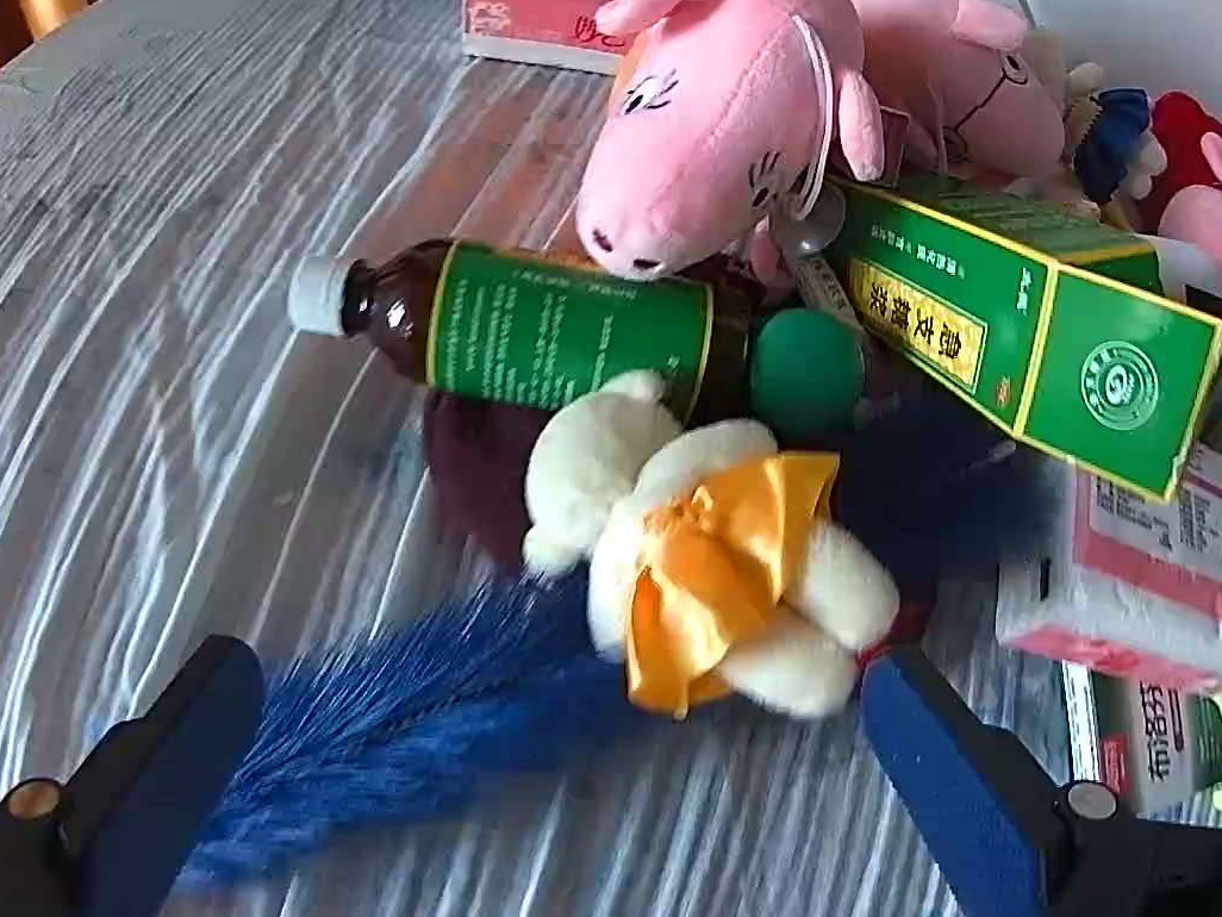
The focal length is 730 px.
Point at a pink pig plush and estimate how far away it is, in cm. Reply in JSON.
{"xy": [733, 94], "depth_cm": 18.1}
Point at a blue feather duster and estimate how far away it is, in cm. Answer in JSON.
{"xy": [388, 729], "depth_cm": 17.5}
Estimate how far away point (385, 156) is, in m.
0.34
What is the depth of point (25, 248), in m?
0.30
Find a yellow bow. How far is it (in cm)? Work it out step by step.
Position in the image: (719, 556)
Opposite edges: (662, 712), (754, 460)
Apparent size = √((754 − 662)² + (712 − 460)²) = 268 px
True size ≈ 6.4 cm
Depth = focal length × true size ÷ apparent size = 730 × 6.4 ÷ 268 = 17.4 cm
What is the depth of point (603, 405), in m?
0.20
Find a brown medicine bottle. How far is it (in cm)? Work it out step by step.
Position in the image: (474, 320)
Opposite edges: (288, 292), (748, 361)
Apparent size = √((748 − 288)² + (361 − 292)²) = 465 px
True size ≈ 14.9 cm
Depth = focal length × true size ÷ apparent size = 730 × 14.9 ÷ 465 = 23.4 cm
